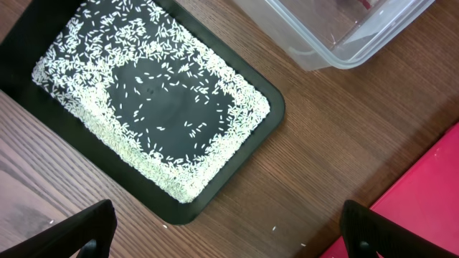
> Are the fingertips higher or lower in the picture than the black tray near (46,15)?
lower
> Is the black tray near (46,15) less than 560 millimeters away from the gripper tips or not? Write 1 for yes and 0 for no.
1
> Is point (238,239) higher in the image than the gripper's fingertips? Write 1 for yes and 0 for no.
0
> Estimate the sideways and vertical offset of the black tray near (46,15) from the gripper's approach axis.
202 millimeters to the left, then 73 millimeters up
